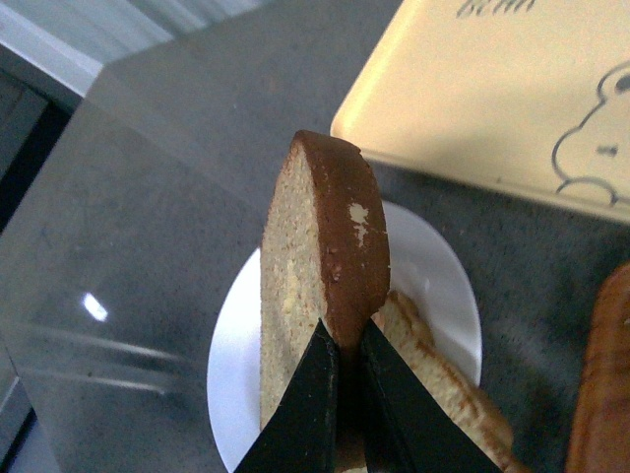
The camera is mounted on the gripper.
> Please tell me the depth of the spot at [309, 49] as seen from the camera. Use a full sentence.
The camera is separated from the spot at [309, 49] by 45.1 centimeters.
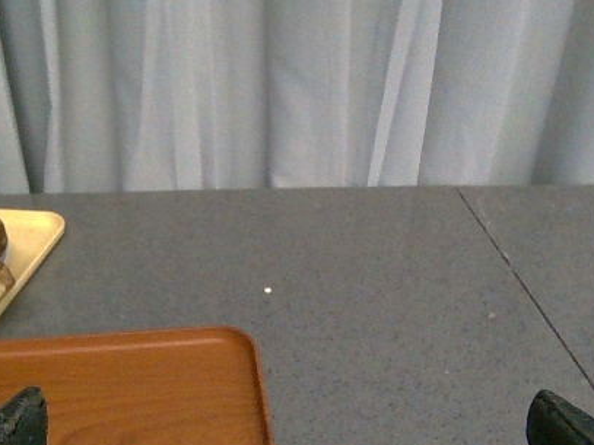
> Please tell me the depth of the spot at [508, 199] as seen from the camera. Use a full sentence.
The camera is separated from the spot at [508, 199] by 73.6 centimeters.
